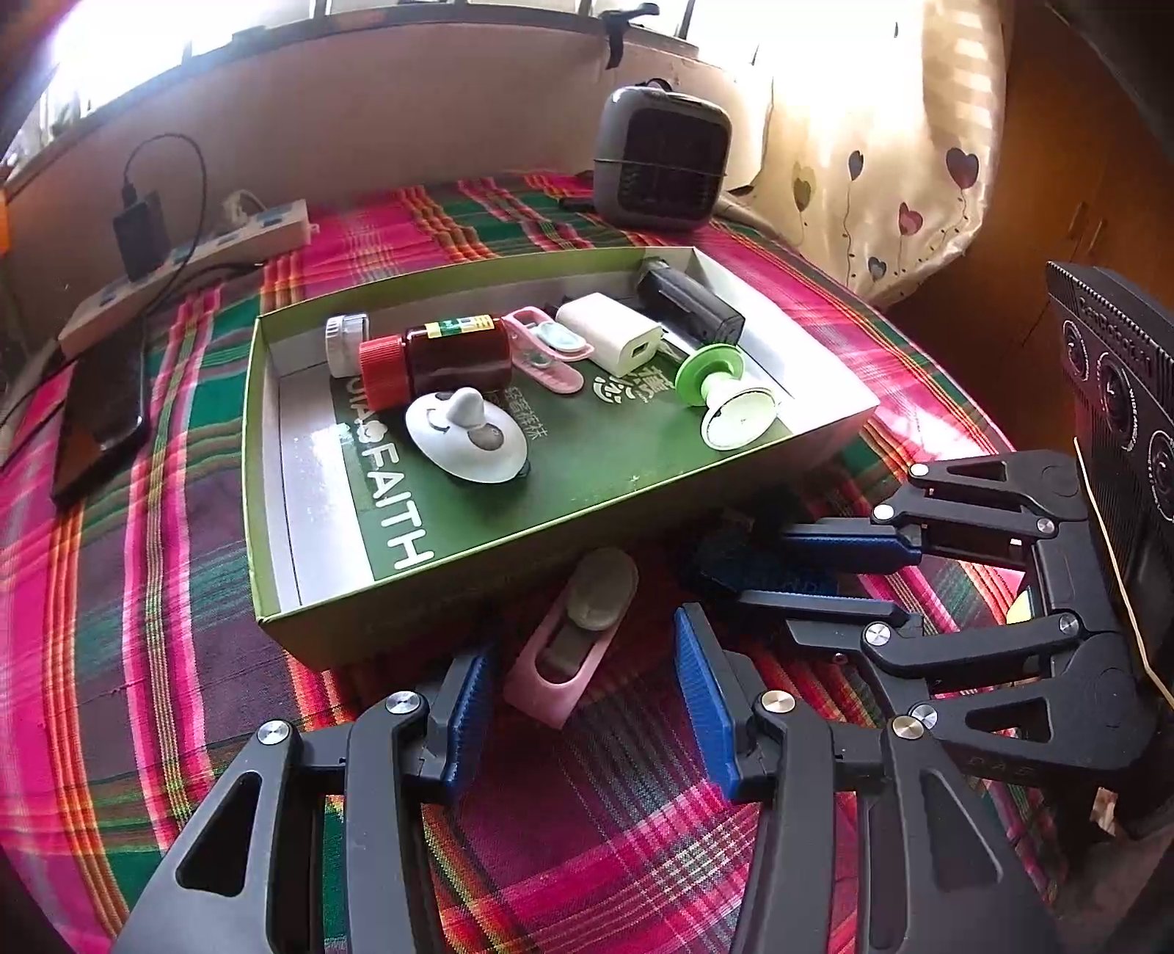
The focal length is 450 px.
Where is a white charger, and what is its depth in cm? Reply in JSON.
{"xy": [613, 346], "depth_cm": 18.5}
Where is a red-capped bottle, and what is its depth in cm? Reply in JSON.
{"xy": [441, 360], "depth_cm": 15.1}
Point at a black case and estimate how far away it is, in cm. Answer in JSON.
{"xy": [687, 305], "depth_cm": 21.3}
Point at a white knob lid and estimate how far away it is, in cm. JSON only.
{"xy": [467, 437], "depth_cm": 13.4}
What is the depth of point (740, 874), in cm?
8.9
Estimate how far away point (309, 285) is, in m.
0.225
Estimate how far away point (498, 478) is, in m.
0.138
